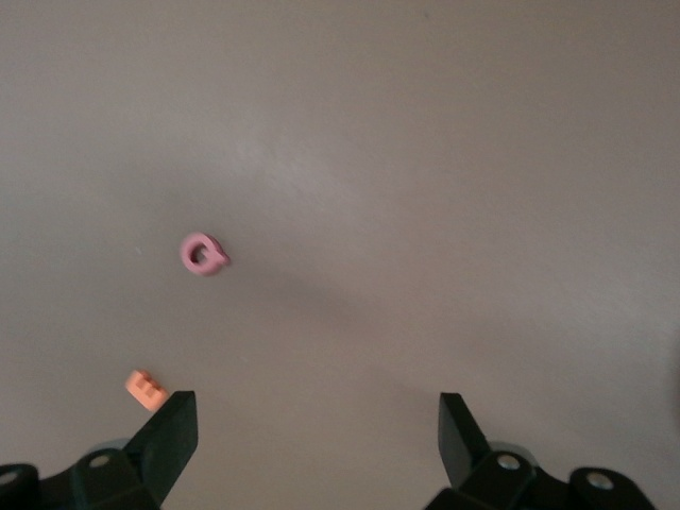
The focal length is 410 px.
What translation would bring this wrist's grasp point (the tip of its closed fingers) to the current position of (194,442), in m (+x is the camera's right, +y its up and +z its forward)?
(-0.044, -0.005, -0.015)

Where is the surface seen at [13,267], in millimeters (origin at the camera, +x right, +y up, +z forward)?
(-317, -7, 392)

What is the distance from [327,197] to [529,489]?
0.257 m

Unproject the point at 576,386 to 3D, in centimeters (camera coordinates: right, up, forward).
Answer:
(16.4, -8.9, 28.7)

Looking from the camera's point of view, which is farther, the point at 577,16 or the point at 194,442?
the point at 577,16

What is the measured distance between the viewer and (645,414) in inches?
10.93

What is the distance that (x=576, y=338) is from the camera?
11.28 inches

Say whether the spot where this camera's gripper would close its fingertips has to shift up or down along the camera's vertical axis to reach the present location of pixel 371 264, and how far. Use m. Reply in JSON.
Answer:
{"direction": "up", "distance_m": 0.059}

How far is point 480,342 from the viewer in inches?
11.83

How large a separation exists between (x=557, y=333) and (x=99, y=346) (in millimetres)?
383

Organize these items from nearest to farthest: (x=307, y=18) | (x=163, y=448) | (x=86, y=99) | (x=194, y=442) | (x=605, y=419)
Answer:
(x=163, y=448) → (x=194, y=442) → (x=605, y=419) → (x=307, y=18) → (x=86, y=99)

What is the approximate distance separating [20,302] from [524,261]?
0.450m

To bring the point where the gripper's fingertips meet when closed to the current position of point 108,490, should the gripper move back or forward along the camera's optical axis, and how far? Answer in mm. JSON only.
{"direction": "back", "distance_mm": 74}

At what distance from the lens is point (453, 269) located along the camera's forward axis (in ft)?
0.999

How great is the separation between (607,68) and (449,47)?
10.8cm

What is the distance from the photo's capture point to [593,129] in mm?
284

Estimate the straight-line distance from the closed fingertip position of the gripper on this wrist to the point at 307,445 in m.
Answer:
0.187

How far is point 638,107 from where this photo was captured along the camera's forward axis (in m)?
0.278

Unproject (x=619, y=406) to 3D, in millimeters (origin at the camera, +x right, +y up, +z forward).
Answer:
(190, -101, 281)

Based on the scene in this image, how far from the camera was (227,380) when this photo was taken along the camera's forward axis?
34.4 centimetres

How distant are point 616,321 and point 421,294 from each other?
0.134m

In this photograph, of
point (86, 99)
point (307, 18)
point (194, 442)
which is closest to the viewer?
point (194, 442)

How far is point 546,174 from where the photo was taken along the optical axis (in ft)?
0.952

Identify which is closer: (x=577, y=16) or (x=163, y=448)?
(x=163, y=448)

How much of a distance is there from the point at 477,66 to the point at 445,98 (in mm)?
32

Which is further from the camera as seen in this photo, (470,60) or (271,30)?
(271,30)

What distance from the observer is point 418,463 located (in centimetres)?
31.1
